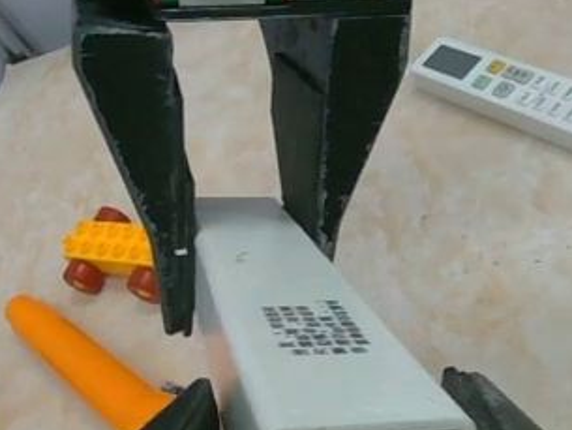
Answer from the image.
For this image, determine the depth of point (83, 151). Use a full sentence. The camera is separated from point (83, 151) by 72.0 cm.
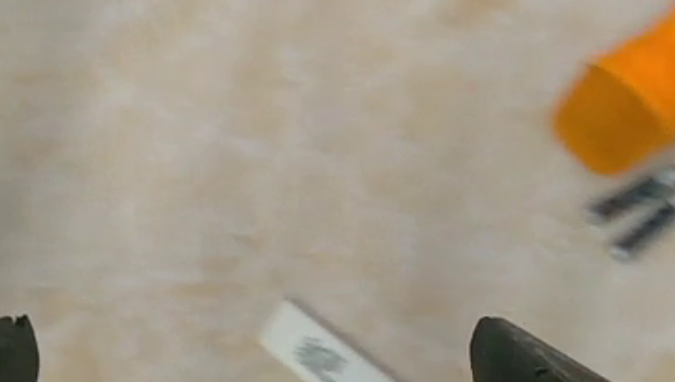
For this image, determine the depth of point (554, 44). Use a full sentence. The camera is separated from point (554, 44) by 41.2 cm.
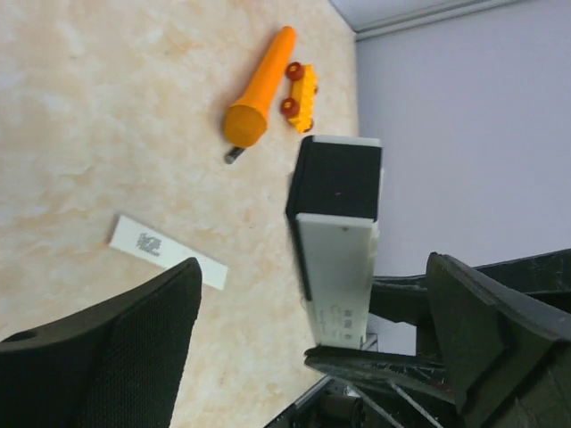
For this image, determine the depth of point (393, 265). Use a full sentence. The camera is separated from point (393, 265) by 87.9 cm.
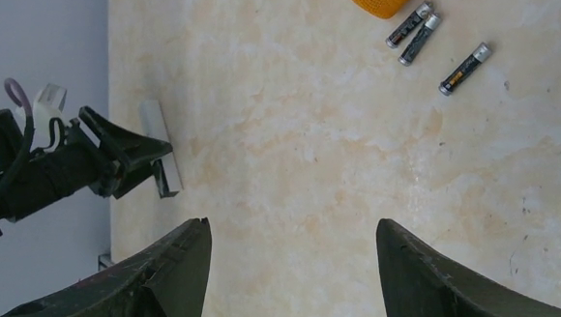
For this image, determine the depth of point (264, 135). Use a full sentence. The camera is separated from point (264, 135) by 46.2 cm.
